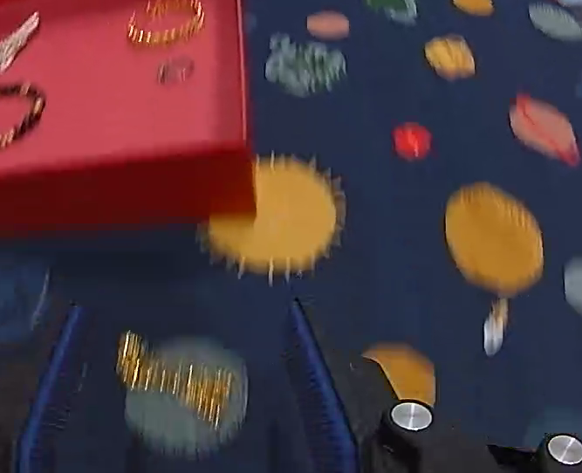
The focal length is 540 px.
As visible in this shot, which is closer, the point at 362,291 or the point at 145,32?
the point at 362,291

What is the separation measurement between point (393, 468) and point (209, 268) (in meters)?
0.17

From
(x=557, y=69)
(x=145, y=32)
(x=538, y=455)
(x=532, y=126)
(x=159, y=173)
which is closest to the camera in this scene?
(x=538, y=455)

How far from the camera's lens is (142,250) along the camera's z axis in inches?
9.80

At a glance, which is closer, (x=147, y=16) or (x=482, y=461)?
(x=482, y=461)

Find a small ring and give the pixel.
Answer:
(177, 71)

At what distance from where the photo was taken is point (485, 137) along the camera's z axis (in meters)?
0.29

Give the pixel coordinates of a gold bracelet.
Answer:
(177, 371)

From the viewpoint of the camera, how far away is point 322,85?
1.044 feet

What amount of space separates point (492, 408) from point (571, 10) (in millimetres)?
426

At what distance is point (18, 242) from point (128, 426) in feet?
0.39

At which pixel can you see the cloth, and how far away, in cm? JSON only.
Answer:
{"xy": [485, 162], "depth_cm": 27.5}

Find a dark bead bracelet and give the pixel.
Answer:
(3, 114)

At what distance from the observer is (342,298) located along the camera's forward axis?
0.23 meters

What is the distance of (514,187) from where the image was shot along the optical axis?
264 millimetres

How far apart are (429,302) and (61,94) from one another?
0.878 feet

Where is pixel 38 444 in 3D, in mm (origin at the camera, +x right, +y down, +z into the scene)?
(-39, 35, 76)

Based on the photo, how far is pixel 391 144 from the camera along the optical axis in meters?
0.28

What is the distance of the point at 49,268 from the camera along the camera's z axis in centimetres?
24.2

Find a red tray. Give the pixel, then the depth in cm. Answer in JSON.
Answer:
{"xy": [43, 197], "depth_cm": 23.0}

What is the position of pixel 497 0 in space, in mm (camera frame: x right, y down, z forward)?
(174, -181, 384)

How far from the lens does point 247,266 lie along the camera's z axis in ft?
0.80
